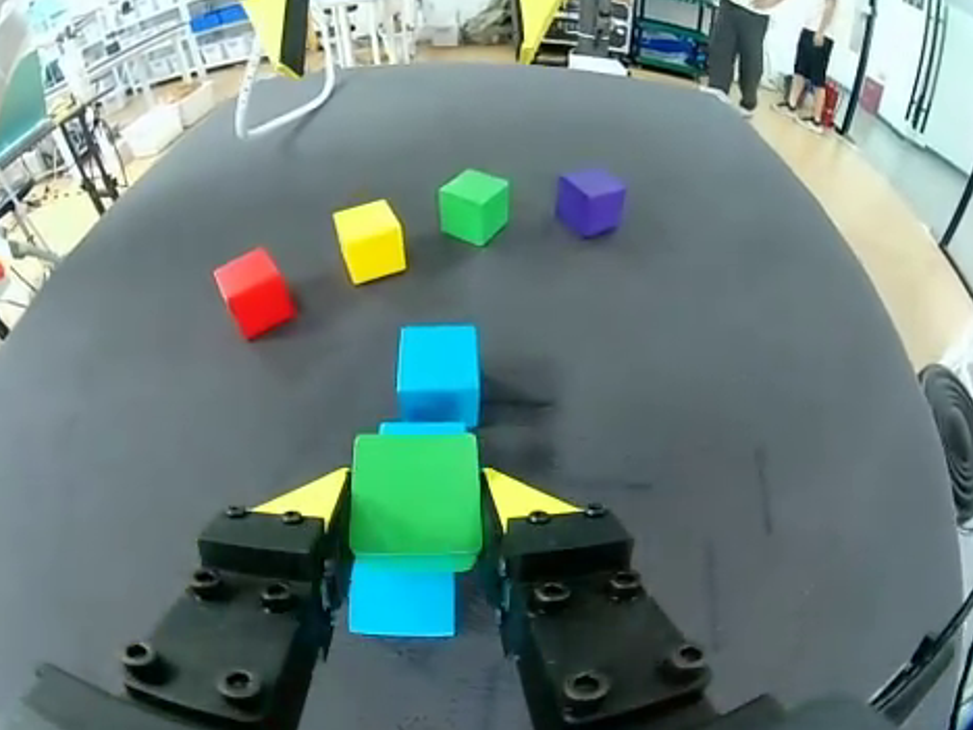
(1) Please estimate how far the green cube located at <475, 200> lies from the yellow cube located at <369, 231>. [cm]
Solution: 6.1 cm
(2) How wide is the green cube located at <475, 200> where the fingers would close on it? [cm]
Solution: 4.0 cm
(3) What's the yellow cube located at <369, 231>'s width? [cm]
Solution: 3.3 cm
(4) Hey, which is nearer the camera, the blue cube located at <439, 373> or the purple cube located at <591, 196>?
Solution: The blue cube
